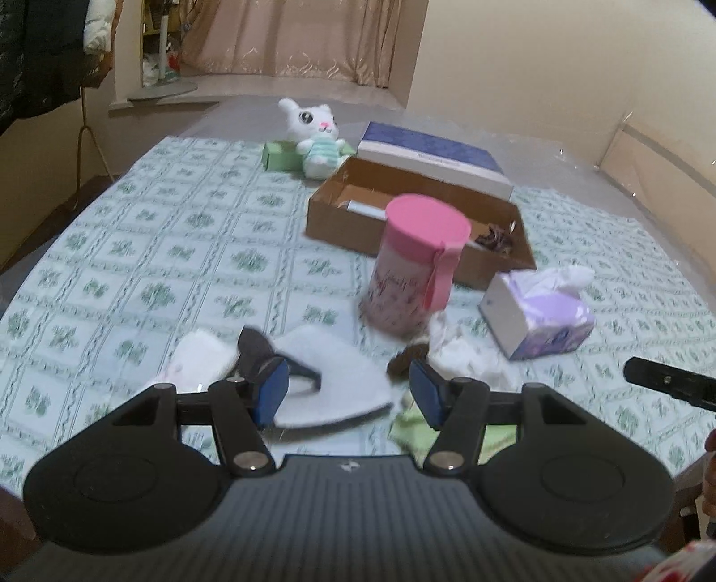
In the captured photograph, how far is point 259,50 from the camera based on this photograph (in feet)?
5.612

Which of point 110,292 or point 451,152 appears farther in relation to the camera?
point 451,152

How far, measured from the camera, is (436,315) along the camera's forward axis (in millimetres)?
374

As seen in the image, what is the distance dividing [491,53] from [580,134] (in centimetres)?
70.0

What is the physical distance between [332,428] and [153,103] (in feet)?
5.433

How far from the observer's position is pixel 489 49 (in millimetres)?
1137

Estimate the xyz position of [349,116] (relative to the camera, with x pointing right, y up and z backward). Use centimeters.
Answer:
(0.1, 58.5, -106.5)

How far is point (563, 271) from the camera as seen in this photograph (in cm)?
37.6

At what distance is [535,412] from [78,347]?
0.409 meters

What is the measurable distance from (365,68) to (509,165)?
1355 millimetres

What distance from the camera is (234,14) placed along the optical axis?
1515 millimetres

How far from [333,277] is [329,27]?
2.008m

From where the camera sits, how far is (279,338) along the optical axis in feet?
1.088

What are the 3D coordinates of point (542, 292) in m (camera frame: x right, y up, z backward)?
(0.240, -0.011, -0.364)

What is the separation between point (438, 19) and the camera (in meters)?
1.064

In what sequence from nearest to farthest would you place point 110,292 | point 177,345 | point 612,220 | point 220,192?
point 177,345 → point 110,292 → point 220,192 → point 612,220

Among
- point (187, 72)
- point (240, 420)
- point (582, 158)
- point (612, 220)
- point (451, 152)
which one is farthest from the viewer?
point (187, 72)

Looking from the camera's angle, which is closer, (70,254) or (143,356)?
(143,356)

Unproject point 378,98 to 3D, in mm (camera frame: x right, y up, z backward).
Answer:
(155, 959, -1538)

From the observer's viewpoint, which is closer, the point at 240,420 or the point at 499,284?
the point at 240,420

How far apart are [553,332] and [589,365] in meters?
0.110

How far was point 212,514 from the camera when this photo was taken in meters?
0.043

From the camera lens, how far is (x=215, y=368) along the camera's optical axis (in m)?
0.279
